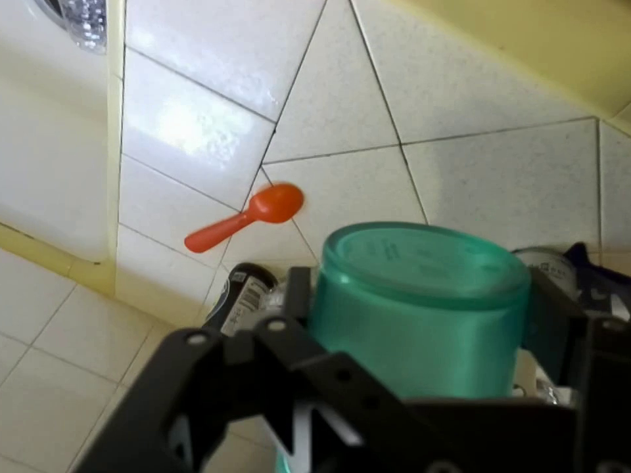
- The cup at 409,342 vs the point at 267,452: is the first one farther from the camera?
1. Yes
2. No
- 2.
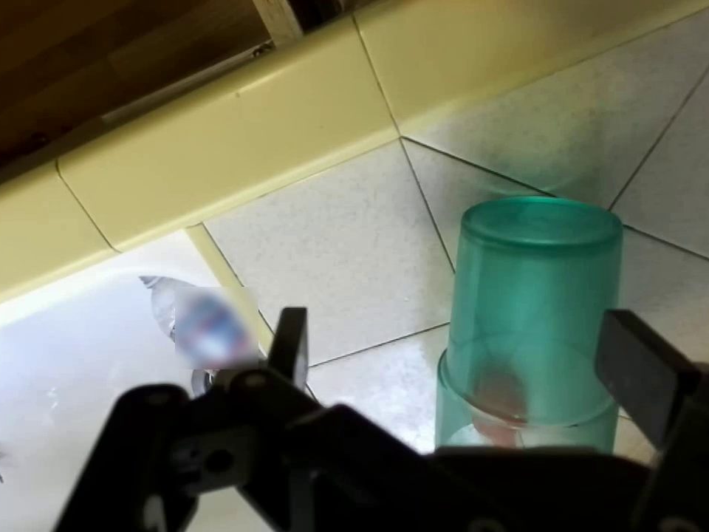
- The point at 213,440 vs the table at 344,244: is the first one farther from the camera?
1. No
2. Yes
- 1.
